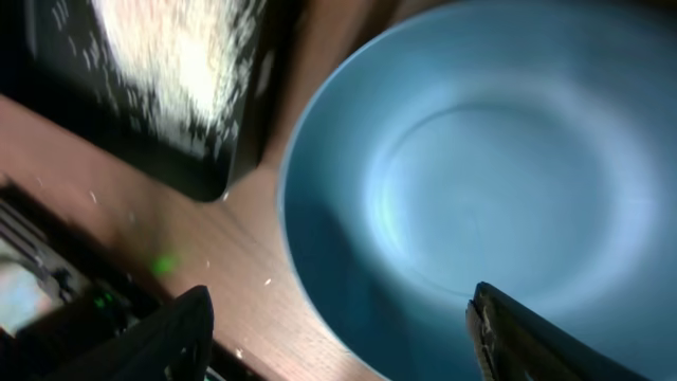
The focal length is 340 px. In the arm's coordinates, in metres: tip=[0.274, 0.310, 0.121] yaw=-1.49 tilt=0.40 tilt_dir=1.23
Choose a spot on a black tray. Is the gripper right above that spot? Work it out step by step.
Black tray: at (48, 80)
Where the gripper would land: (413, 194)
Gap right in the picture ≈ -0.328 m
Gap up in the picture ≈ 0.073 m
Picture right, in the arm's axes = (cos(yaw), sin(yaw)) = (cos(-1.49), sin(-1.49)) = (0.081, -0.997)
Picture up, in the arm's axes = (-sin(yaw), cos(yaw)) = (0.997, 0.081)
Move = gap right × picture right + gap up × picture up = -0.328 × (0.081, -0.997) + 0.073 × (0.997, 0.081) = (0.046, 0.333) m
Goal = tip + move = (0.274, 0.310) + (0.046, 0.333) = (0.320, 0.643) m
Length of the move = √(0.046² + 0.333²) = 0.336 m
Lined up (within 0.02 m)? 0.336 ≥ 0.02, so no
